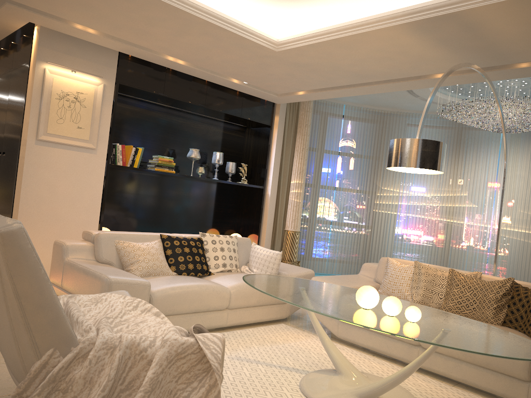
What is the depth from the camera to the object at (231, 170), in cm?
686.1
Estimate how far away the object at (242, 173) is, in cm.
671.2
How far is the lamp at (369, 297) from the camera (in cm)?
286.4
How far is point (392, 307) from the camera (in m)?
2.681
